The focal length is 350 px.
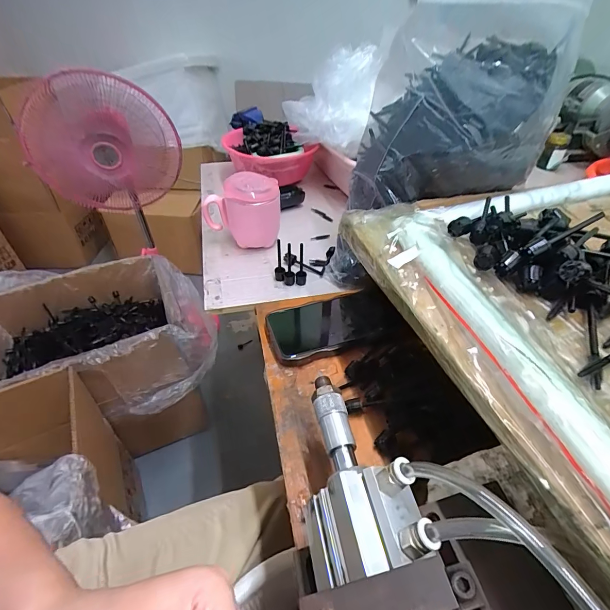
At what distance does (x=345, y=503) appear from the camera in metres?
0.197

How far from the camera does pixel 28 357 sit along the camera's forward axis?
0.892 m

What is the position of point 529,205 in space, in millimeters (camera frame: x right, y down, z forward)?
(219, -97, 343)

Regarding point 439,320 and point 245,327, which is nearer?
point 439,320

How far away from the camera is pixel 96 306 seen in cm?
96.5

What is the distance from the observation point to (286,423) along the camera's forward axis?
333 mm

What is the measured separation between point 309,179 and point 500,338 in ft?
2.009

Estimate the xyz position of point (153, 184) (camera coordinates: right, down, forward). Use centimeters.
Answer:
(-44.6, -35.5, 103.5)

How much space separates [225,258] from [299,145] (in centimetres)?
28.8

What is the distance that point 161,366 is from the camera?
0.891 meters

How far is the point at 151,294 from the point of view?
104.3 cm

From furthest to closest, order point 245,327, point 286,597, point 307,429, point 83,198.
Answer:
1. point 245,327
2. point 83,198
3. point 286,597
4. point 307,429

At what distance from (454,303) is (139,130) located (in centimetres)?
94.5

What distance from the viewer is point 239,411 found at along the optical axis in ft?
3.753

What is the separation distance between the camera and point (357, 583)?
166 mm

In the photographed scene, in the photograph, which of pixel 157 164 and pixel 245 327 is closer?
pixel 157 164

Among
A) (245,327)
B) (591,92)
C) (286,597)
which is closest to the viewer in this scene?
(286,597)

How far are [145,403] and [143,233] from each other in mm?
965

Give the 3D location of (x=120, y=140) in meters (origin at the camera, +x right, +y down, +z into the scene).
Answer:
(-0.425, -0.379, 0.808)

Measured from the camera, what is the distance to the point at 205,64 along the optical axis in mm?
1425

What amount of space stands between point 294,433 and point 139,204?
34.42 inches

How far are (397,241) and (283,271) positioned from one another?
0.221 metres

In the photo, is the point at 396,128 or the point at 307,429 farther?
the point at 396,128
